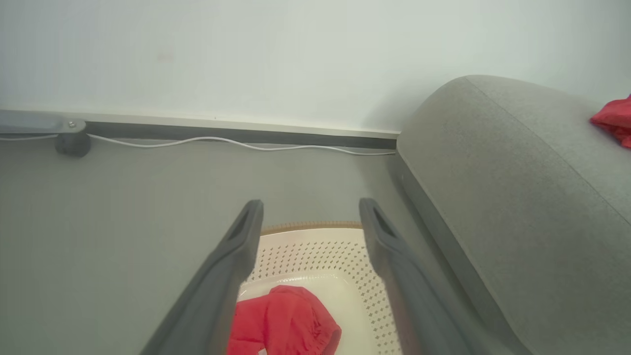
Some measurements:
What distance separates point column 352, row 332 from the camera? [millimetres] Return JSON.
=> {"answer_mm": 431}
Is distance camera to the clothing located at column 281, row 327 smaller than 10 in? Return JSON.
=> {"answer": false}
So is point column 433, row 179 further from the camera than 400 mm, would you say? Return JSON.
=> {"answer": true}
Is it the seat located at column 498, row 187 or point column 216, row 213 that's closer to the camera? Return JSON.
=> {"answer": "seat located at column 498, row 187"}
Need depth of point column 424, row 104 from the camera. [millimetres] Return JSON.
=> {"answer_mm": 600}
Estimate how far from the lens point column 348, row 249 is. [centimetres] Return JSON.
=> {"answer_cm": 44.5}
